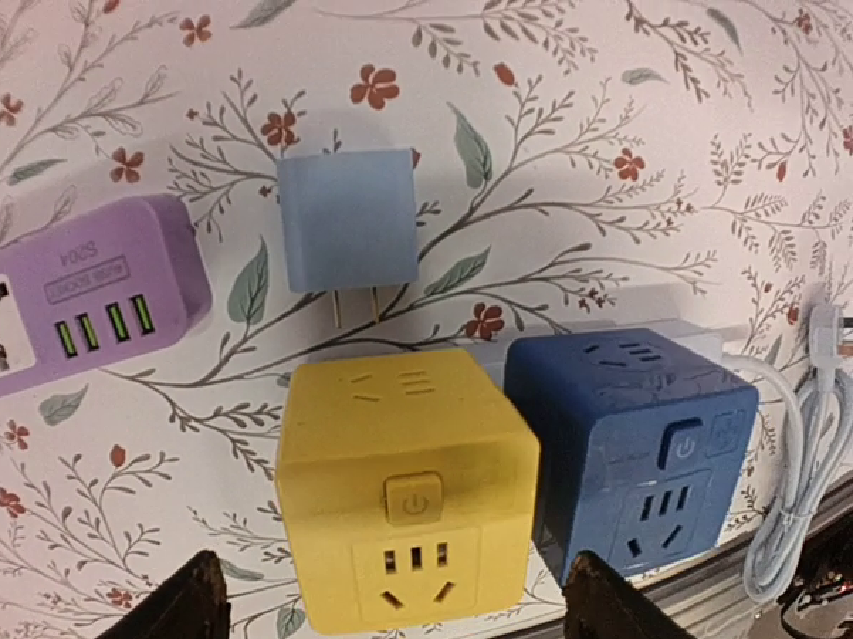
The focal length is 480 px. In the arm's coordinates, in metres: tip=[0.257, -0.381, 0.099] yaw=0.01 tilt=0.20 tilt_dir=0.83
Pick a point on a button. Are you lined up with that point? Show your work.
Button: at (413, 496)
Spot straight below the gripper: (388, 546)
Error right in the picture ≈ 0.006 m
Error up in the picture ≈ 0.015 m
Picture right, in the arm's axes = (cos(yaw), sin(yaw)) = (cos(0.01), sin(0.01)) = (1.000, 0.010)
Picture up, in the arm's axes = (-sin(yaw), cos(yaw)) = (-0.010, 1.000)
Move = error right × picture right + error up × picture up = 0.006 × (1.000, 0.010) + 0.015 × (-0.010, 1.000) = (0.006, 0.015) m
New position = tip + move = (0.257, -0.381) + (0.006, 0.015) = (0.263, -0.366) m
Length of the move = √(0.006² + 0.015²) = 0.016 m
Lined up (within 0.02 m)? 0.016 < 0.02, so yes
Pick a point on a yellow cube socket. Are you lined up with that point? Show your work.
Yellow cube socket: at (406, 469)
Spot straight below the gripper: (388, 546)
Error right in the picture ≈ 0.004 m
Error up in the picture ≈ 0.021 m
Picture right, in the arm's axes = (cos(yaw), sin(yaw)) = (cos(0.01), sin(0.01)) = (1.000, 0.010)
Picture up, in the arm's axes = (-sin(yaw), cos(yaw)) = (-0.010, 1.000)
Move = error right × picture right + error up × picture up = 0.004 × (1.000, 0.010) + 0.021 × (-0.010, 1.000) = (0.004, 0.021) m
New position = tip + move = (0.257, -0.381) + (0.004, 0.021) = (0.261, -0.360) m
Length of the move = √(0.004² + 0.021²) = 0.021 m
Lined up (within 0.02 m)? 0.021 ≥ 0.02, so no
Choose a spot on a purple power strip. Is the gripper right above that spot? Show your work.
Purple power strip: at (107, 287)
Spot straight below the gripper: (388, 546)
Error right in the picture ≈ -0.080 m
Error up in the picture ≈ 0.053 m
Picture right, in the arm's axes = (cos(yaw), sin(yaw)) = (cos(0.01), sin(0.01)) = (1.000, 0.010)
Picture up, in the arm's axes = (-sin(yaw), cos(yaw)) = (-0.010, 1.000)
Move = error right × picture right + error up × picture up = -0.080 × (1.000, 0.010) + 0.053 × (-0.010, 1.000) = (-0.081, 0.052) m
New position = tip + move = (0.257, -0.381) + (-0.081, 0.052) = (0.176, -0.329) m
Length of the move = √((-0.081)² + 0.052²) = 0.096 m
Lined up (within 0.02 m)? 0.096 ≥ 0.02, so no
